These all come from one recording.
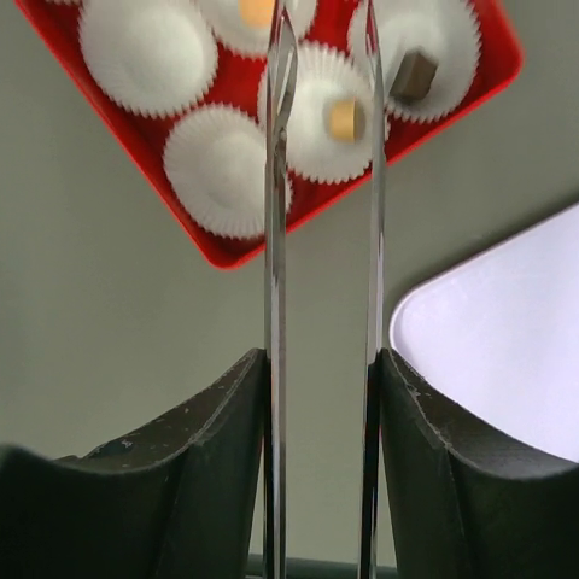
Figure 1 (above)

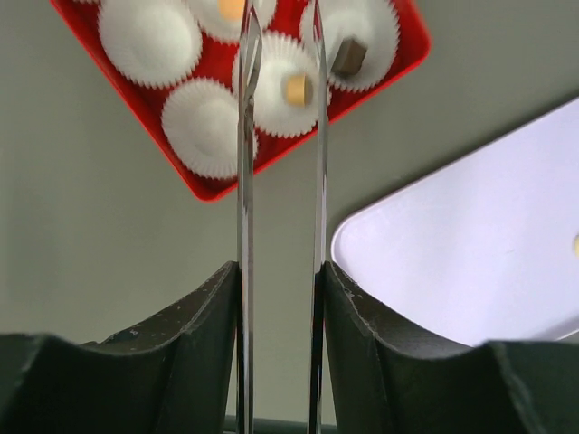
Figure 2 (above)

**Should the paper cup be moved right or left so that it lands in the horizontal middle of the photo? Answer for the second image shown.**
Right

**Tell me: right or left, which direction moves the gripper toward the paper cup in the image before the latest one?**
Left

